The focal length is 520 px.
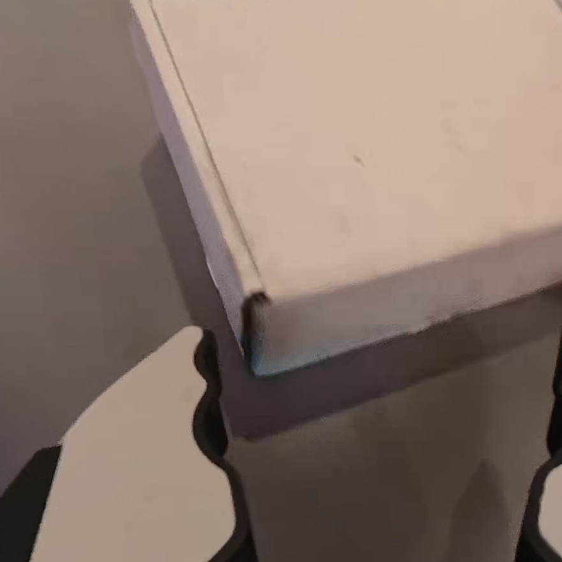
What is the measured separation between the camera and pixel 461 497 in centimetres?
15.7

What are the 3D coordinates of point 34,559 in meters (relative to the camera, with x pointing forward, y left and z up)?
(0.072, 0.032, -0.037)

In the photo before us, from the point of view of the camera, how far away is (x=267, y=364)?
0.542 feet

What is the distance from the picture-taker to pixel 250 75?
0.164 meters

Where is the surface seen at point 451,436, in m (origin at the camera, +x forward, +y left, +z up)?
(0.167, -0.060, -0.055)

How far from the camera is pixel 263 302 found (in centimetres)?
13.2

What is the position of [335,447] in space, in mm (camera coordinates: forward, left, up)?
(164, -18, -56)

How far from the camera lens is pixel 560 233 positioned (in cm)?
15.2

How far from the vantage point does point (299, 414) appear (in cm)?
17.0

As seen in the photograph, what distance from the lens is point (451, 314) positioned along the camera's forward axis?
182 millimetres

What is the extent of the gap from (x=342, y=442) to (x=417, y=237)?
72mm

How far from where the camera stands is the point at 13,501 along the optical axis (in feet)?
0.269

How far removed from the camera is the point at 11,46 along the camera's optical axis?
0.779 feet
